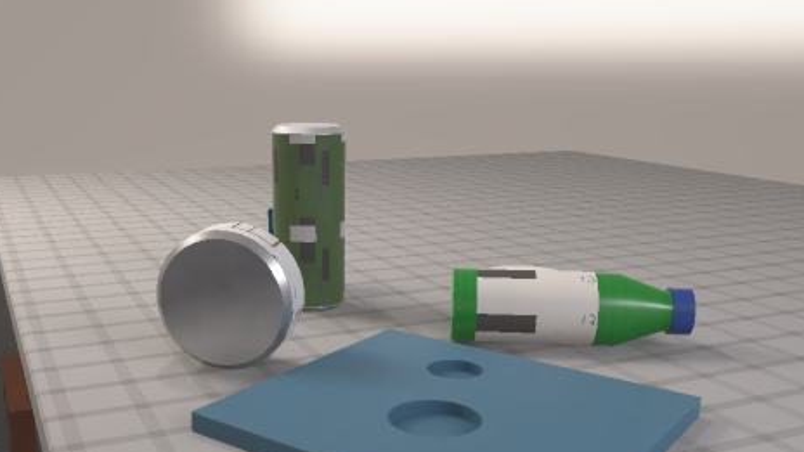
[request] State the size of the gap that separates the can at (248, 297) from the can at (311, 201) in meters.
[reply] 0.10 m
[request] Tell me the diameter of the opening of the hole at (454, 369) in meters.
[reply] 0.03 m
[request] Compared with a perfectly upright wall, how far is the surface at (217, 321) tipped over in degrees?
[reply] 0°
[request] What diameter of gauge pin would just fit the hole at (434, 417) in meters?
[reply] 0.05 m
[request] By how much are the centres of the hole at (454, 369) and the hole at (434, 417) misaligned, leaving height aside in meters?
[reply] 0.07 m
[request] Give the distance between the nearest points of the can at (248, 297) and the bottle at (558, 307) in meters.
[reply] 0.10 m
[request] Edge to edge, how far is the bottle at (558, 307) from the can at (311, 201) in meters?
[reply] 0.09 m
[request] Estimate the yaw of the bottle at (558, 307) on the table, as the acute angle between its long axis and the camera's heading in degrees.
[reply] 88°
